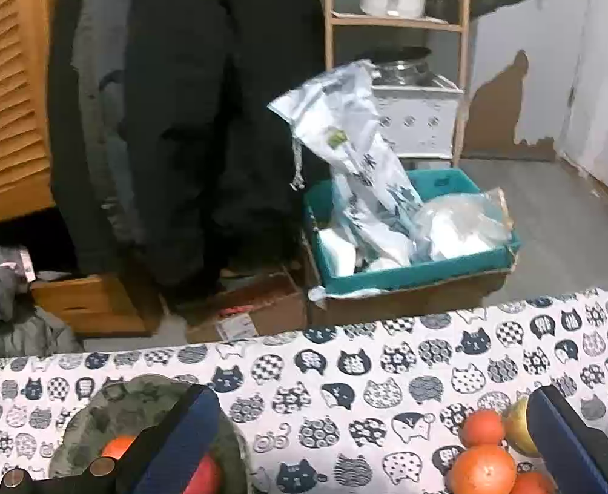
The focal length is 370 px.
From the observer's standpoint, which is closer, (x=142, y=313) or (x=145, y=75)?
(x=145, y=75)

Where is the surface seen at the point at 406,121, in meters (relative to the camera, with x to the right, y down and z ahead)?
(0.208, -0.269, 0.738)

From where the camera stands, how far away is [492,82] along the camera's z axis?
142.0 cm

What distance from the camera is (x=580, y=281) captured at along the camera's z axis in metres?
0.961

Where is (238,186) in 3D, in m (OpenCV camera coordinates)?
(-0.120, -0.109, 0.661)

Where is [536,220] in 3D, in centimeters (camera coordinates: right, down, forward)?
(88.9, -12.0, 123.8)

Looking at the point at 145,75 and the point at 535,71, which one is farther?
the point at 535,71

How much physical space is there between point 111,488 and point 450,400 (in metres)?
0.384

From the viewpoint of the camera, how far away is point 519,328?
1.341ft

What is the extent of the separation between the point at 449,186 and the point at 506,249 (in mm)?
248

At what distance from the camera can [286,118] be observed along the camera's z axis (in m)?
0.501

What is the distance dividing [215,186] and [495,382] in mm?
548

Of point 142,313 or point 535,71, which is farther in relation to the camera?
point 535,71

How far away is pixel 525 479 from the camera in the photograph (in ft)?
0.813

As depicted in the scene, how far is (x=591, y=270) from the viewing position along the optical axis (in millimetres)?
994

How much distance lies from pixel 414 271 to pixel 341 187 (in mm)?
176

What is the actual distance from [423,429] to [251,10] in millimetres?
622

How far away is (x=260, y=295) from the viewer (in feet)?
2.767

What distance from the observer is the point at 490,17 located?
1.226m

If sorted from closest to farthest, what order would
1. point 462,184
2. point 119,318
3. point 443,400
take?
point 443,400
point 462,184
point 119,318

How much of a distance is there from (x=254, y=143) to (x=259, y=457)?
46.6 cm

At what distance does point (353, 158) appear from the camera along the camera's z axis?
548 millimetres

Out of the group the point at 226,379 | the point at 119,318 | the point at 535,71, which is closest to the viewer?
the point at 226,379
